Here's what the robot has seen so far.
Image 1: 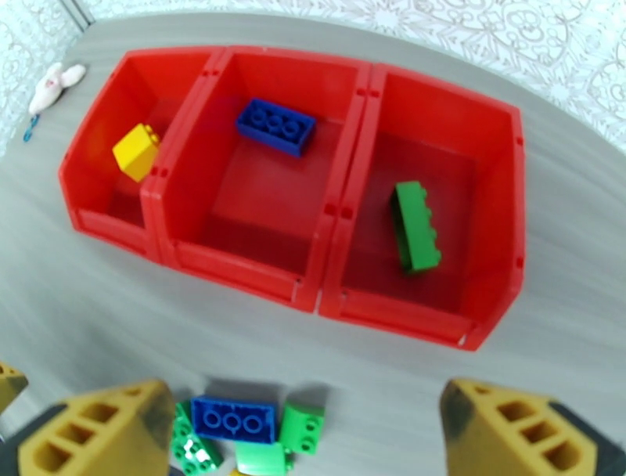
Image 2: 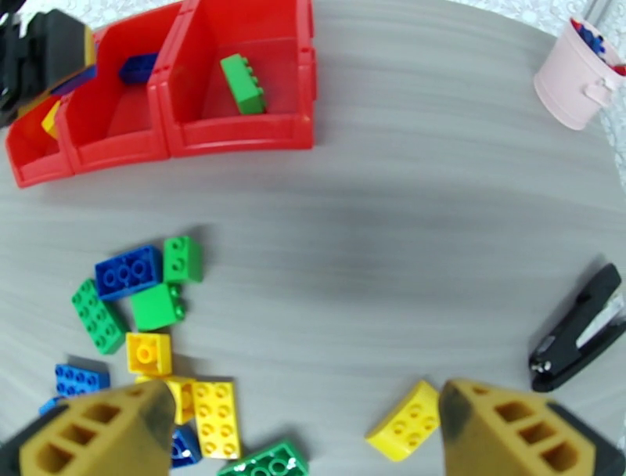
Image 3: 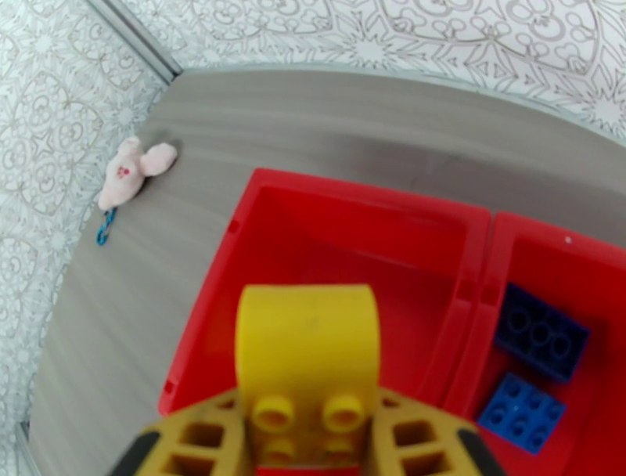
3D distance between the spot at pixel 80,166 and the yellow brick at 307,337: 50.5 cm
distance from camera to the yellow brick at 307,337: 7.0 cm
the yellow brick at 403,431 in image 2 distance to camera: 18.9 cm
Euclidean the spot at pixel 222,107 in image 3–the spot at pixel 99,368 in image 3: 31.7 cm
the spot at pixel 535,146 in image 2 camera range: 26.6 cm
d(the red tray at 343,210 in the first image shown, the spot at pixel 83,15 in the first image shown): 68.7 cm
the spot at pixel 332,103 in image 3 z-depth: 27.6 cm
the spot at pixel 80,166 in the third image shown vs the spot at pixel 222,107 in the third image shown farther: The spot at pixel 80,166 in the third image shown
